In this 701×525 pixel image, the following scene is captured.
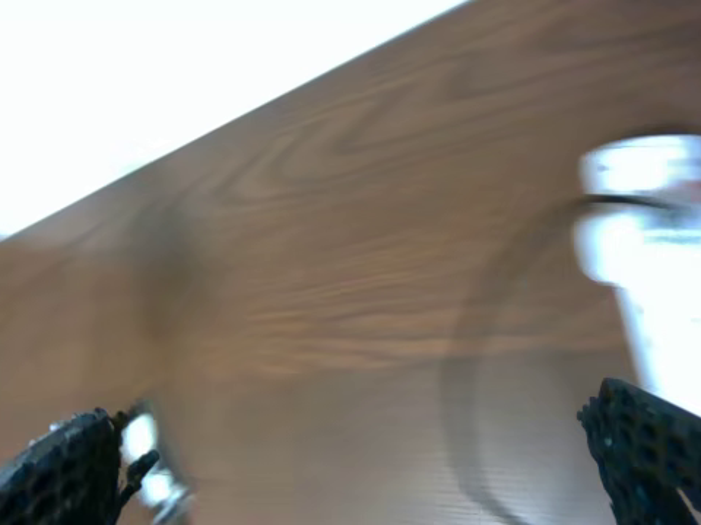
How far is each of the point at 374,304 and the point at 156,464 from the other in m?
0.377

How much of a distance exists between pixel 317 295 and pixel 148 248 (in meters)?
0.336

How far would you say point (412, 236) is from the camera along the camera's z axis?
0.465 metres

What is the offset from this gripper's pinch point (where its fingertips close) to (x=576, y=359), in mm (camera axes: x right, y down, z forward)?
(177, 40, 274)

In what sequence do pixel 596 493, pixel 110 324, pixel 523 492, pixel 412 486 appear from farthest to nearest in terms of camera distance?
pixel 110 324 → pixel 412 486 → pixel 523 492 → pixel 596 493

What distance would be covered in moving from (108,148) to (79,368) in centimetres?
36.0

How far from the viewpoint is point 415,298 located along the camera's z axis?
45.3 centimetres

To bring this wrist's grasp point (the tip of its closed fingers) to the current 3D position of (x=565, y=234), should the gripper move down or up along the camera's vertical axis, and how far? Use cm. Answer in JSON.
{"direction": "up", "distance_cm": 5.8}

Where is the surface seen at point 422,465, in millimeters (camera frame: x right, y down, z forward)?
(64, 180, 420)

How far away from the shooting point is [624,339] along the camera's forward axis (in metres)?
0.354

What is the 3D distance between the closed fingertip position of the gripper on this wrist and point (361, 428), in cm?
38.6

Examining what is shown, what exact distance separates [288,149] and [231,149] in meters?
0.106

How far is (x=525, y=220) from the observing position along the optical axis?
16.12 inches

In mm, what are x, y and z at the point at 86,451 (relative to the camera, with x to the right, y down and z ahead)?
(-49, 35, 86)

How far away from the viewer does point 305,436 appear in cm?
49.3

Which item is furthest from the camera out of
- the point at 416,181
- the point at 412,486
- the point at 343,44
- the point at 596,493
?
the point at 343,44

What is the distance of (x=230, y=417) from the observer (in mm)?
556

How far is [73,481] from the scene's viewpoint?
0.081 metres

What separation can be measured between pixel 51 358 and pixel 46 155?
353 millimetres

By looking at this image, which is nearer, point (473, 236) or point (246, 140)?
point (473, 236)

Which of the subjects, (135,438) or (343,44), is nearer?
(343,44)

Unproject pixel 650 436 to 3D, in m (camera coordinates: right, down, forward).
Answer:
(0.047, 0.028, 0.076)

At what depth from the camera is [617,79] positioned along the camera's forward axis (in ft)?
1.271

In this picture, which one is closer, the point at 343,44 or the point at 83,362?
the point at 343,44

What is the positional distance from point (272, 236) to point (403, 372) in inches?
9.16

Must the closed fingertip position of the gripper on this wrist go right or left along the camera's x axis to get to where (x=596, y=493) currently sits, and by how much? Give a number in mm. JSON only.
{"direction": "right", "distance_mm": 46}

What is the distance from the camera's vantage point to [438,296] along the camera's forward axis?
44.0 cm
